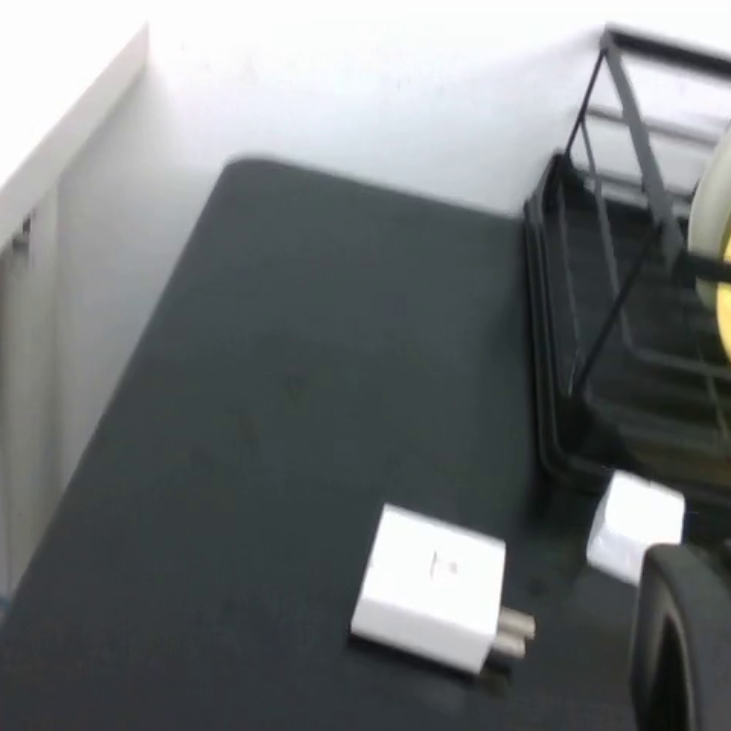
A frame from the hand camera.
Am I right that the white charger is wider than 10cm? No
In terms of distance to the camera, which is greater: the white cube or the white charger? The white cube
